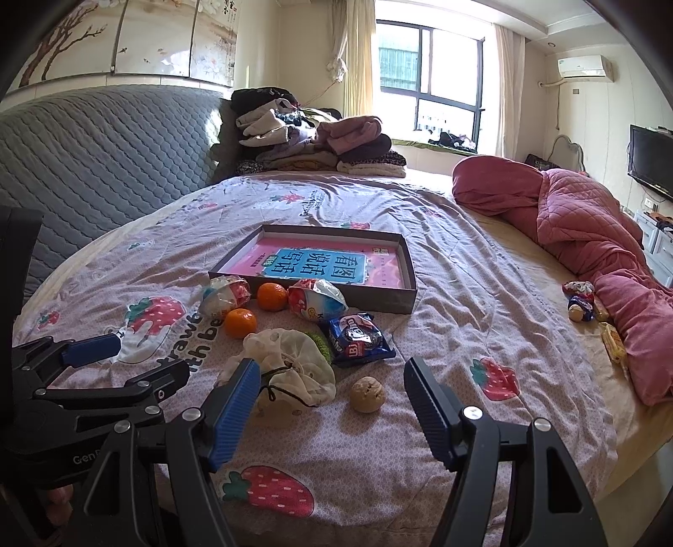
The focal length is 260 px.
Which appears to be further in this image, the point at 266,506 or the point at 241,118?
the point at 241,118

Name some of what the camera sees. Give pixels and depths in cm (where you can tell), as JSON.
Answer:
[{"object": "pink quilt", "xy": [589, 227]}, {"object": "tied whitish net bag", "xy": [290, 362]}, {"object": "walnut", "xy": [367, 394], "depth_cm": 21.4}, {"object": "pink book", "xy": [379, 269], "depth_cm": 43.4}, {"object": "shallow grey box", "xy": [404, 269], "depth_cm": 42.8}, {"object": "blue cookie packet", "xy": [360, 340], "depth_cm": 26.1}]

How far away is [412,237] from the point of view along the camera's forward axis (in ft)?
1.88

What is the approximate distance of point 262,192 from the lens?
2.756ft

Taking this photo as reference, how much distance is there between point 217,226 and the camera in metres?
0.60

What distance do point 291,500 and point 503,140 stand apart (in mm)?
3284

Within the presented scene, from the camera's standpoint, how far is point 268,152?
132.4 cm

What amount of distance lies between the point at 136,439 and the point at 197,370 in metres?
0.21

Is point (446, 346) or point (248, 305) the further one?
point (248, 305)

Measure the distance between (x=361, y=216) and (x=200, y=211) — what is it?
1.588ft

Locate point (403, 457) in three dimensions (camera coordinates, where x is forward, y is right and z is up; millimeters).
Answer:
(178, 57, -135)

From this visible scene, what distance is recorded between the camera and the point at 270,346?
20.9cm

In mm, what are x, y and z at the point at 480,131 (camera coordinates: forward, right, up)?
(2662, 2052, 2290)

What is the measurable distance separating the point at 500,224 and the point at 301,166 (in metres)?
1.09

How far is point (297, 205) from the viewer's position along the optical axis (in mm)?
725

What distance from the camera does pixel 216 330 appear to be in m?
0.29

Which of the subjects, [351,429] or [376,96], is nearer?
[351,429]

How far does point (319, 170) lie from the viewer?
134.9 centimetres
